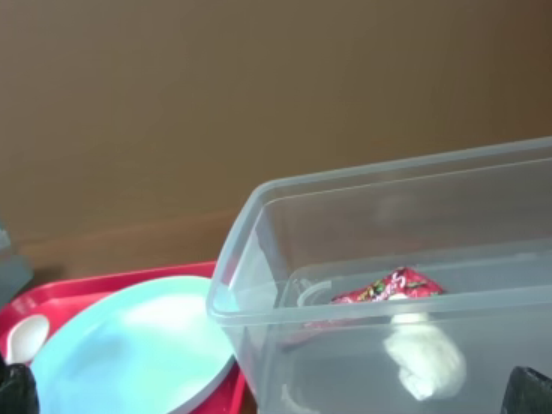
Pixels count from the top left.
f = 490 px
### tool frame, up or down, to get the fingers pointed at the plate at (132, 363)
Down.

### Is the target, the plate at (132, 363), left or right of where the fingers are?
Left.

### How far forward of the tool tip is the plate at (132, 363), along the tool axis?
23.7 centimeters.

